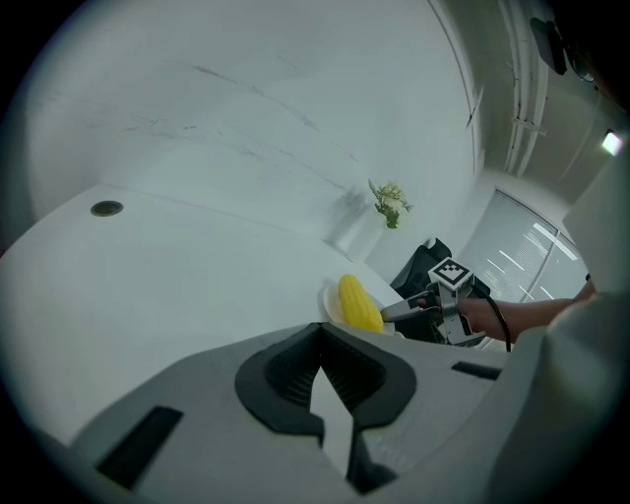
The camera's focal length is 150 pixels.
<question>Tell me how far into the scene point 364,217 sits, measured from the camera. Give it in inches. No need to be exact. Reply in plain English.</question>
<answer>From the viewpoint of this photo, point 364,217 is 24 inches away.</answer>
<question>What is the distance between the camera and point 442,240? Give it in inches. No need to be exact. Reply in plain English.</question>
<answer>The z-distance from the camera to point 442,240 is 65 inches.</answer>
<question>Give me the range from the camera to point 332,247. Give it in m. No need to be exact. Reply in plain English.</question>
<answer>In this image, the depth of point 332,247 is roughly 0.57 metres.</answer>
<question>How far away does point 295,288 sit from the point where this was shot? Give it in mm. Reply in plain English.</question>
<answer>In camera coordinates, point 295,288 has a depth of 253 millimetres.</answer>
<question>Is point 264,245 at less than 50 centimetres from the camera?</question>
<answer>Yes.</answer>
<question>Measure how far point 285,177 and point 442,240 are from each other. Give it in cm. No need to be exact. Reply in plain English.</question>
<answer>The 3D distance between point 285,177 and point 442,240 comes to 219 centimetres.</answer>
